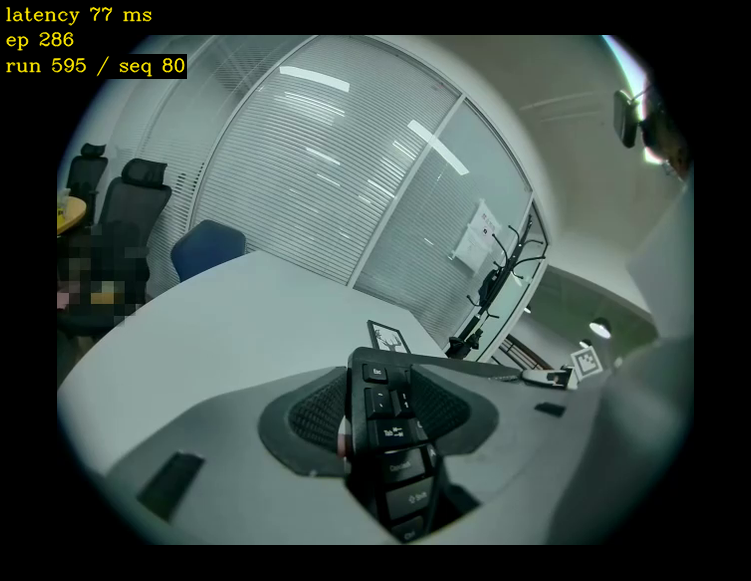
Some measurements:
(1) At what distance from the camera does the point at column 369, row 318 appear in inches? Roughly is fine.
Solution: 25 in
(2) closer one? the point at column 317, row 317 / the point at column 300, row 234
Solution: the point at column 317, row 317
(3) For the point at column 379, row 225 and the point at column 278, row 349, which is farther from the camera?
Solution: the point at column 379, row 225
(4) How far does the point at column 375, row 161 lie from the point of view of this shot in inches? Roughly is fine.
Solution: 25 in
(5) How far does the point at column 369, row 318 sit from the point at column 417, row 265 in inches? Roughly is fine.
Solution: 20 in
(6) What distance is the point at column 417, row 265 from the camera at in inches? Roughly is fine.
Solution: 37 in
